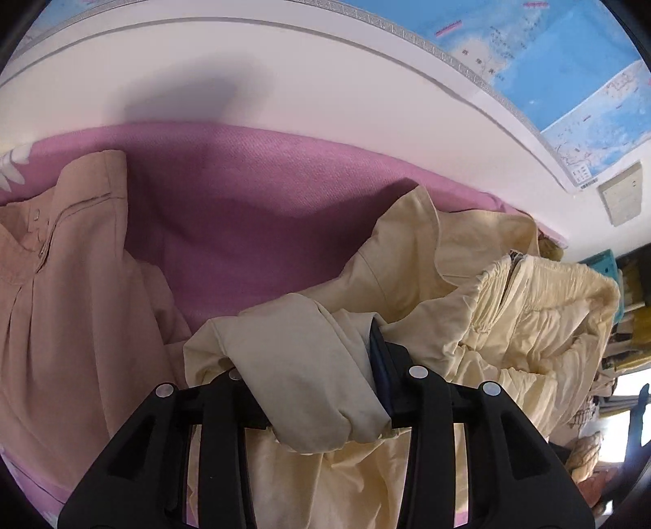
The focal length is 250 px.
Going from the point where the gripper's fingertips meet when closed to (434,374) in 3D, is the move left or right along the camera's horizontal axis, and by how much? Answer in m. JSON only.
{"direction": "right", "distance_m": 0.037}

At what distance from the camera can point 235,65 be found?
4.00 inches

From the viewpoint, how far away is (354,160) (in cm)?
16.4

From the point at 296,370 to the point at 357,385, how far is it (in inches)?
0.78

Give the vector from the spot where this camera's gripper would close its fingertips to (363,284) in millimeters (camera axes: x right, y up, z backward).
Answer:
(21, 24, -11)

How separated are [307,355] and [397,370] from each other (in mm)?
32

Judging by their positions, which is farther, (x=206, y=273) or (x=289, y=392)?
(x=206, y=273)

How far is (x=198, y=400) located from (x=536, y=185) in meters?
0.33

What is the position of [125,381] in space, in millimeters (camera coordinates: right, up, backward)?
(-93, -53, -79)

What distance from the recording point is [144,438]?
47 mm

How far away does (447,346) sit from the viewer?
3.69 inches

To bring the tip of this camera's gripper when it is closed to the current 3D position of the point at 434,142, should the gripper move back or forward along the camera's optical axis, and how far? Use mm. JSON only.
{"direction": "forward", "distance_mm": 35}

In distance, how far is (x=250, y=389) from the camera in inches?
2.71

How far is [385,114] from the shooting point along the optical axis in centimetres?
14.4

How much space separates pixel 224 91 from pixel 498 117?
0.19m

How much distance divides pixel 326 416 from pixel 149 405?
5.8 centimetres

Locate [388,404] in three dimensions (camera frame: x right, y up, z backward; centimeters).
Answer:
(1.9, -4.4, -6.9)

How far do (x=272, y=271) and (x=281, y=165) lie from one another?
0.07 metres

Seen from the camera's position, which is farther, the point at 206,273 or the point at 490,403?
the point at 206,273

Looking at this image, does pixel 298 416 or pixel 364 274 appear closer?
pixel 298 416

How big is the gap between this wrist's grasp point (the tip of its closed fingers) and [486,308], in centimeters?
10.4

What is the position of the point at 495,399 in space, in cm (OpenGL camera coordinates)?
(5.4, -4.3, -5.8)

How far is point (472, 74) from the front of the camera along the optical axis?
0.335 ft

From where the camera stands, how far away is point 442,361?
3.61 inches

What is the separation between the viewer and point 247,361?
74 mm
